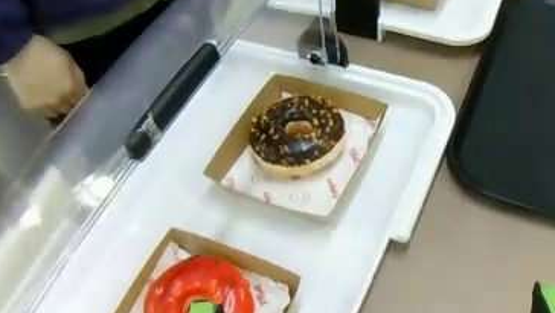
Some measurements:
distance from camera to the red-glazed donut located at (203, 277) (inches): 17
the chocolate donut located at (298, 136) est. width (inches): 4
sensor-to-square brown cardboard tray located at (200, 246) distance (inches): 18
